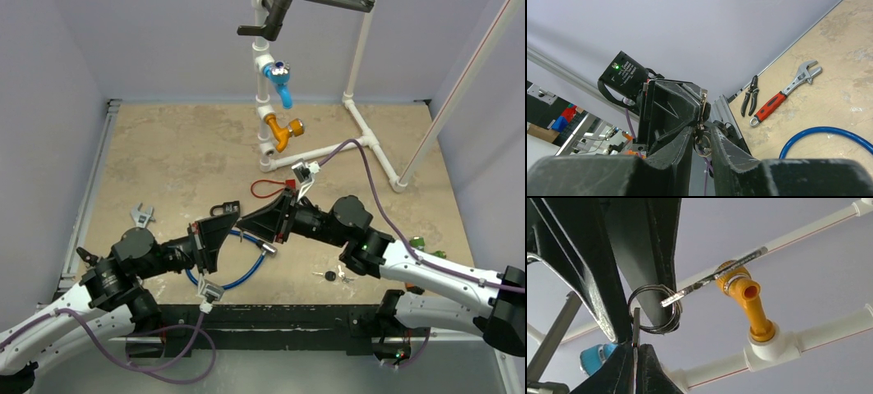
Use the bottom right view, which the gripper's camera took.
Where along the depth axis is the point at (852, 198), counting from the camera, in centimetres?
80.4

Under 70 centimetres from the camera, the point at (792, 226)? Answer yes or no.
No

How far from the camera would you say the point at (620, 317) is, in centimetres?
11.8

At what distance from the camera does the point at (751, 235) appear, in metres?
0.851

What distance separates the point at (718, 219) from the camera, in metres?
0.897

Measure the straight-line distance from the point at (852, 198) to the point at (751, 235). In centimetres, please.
23.4

